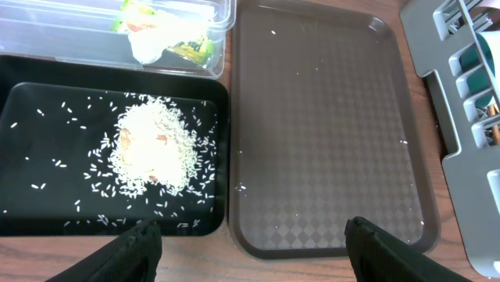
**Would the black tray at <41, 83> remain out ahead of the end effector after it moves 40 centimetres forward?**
No.

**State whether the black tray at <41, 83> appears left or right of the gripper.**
left

